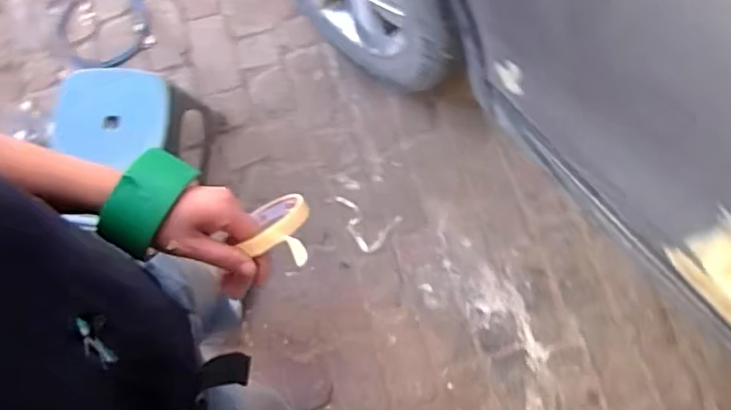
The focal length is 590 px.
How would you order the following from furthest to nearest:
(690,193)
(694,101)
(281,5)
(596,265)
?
(281,5)
(596,265)
(690,193)
(694,101)

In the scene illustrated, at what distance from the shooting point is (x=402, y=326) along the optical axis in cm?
141.8

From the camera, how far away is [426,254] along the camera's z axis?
145.3 cm

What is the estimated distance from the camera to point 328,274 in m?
1.430

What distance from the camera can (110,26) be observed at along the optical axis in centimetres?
152.9

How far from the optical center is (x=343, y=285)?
142.8cm

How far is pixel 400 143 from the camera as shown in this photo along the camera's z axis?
1.517 m

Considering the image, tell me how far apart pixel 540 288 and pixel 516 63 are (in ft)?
2.285

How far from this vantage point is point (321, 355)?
139.0 cm

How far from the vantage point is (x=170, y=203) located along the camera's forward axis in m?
0.467

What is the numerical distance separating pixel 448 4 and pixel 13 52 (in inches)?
46.88

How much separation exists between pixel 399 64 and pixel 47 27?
3.150 feet

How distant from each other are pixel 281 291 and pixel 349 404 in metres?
0.304

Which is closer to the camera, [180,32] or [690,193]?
[690,193]

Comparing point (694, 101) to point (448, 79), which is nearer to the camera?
point (694, 101)

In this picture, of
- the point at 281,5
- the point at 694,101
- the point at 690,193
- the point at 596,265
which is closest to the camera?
the point at 694,101

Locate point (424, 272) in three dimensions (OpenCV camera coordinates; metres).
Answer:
(0.144, 0.165, 1.445)

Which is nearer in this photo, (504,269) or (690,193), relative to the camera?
(690,193)

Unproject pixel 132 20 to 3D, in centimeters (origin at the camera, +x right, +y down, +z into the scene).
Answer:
(-62.0, -49.0, 153.3)

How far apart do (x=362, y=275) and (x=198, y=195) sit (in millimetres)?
982

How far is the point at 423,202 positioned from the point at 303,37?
21.40 inches

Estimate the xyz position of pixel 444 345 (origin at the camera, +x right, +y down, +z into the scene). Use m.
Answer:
(0.186, 0.334, 1.407)

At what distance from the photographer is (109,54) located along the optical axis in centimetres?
152.6
